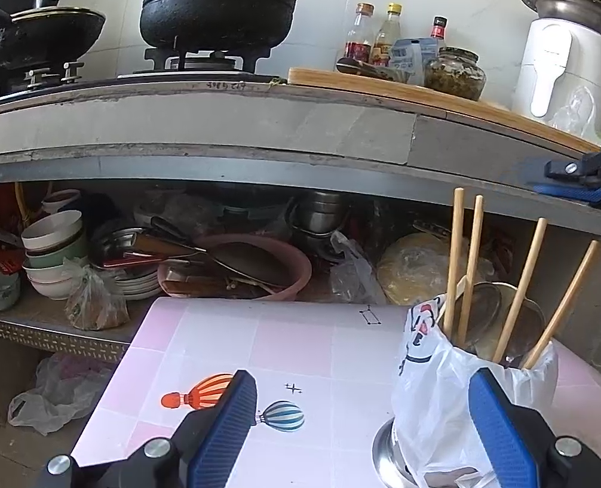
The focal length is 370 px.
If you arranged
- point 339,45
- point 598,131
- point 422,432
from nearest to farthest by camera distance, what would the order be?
point 422,432 < point 598,131 < point 339,45

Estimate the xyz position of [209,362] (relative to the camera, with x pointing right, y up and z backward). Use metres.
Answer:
(-0.109, -0.134, -0.405)

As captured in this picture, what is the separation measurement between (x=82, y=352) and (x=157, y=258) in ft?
0.79

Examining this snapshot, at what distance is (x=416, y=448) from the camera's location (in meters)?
0.22

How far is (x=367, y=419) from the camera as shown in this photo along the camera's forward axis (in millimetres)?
345

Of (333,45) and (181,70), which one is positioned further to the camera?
(333,45)

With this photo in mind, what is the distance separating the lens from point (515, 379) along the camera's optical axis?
0.603 ft

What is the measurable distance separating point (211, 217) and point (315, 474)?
611 mm

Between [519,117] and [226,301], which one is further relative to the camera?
[226,301]

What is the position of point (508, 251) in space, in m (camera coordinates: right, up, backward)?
(0.474, -0.010, -0.749)

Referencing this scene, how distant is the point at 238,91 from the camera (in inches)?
13.59

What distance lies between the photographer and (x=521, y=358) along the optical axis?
234 millimetres

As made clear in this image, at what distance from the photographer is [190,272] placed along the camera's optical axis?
2.016 feet

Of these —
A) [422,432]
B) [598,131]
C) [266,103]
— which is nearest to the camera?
[422,432]

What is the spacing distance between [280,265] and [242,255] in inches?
2.94

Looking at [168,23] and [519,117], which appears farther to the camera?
[168,23]

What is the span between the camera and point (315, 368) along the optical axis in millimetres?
410

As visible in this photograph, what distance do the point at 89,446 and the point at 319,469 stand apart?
0.748 feet

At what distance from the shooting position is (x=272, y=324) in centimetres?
47.7

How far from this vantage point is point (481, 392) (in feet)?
0.33

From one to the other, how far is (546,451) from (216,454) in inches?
3.40

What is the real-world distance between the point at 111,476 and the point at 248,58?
651 mm

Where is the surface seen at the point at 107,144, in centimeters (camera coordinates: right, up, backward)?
(-22.2, 11.5, -36.6)
